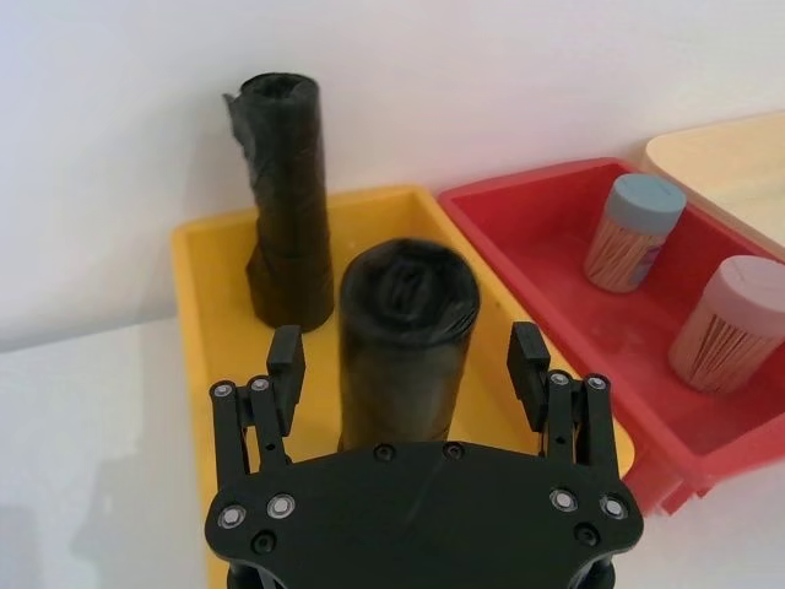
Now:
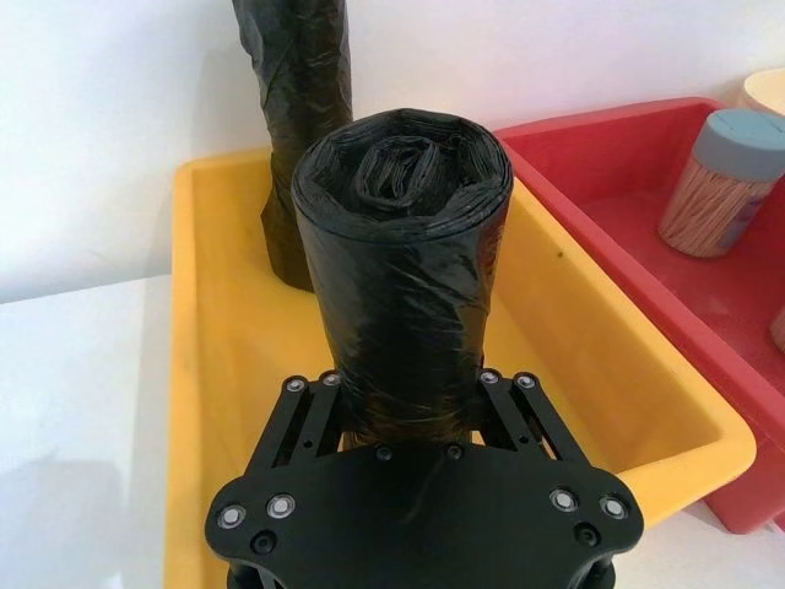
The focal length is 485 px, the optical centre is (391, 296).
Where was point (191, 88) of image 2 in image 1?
[186, 165]
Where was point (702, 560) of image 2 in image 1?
hidden
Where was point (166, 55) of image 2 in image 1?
[165, 140]
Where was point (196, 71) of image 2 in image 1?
[191, 152]
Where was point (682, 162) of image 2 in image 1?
[601, 210]
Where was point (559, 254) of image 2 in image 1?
[497, 304]
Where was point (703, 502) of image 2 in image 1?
hidden
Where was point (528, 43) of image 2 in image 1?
[469, 121]
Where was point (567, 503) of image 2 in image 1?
on the gripper
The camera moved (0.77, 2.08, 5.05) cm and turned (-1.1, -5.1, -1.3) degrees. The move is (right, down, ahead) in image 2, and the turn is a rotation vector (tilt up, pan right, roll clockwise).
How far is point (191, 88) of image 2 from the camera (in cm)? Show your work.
In image 1: (186, 165)
Lens distortion: small
With the camera's turn undone = (186, 165) rotated by (1.1, 5.1, 1.3) degrees = (237, 155)
Disparity in y = 155 - 88 = 67 px
Pixels from centre = 155 - 296 = -141 px
Depth = (focal length * move down - pixels from centre * move ahead) / disparity = (485 * 2.08 - (-141) * 5.05) / 67 = (1008.8 - (-712.05)) / 67 = 1720.85 / 67 = 25.7 cm
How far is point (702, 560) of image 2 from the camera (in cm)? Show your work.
In image 1: hidden, so can't triangulate
Estimated depth ~ 19.7 cm
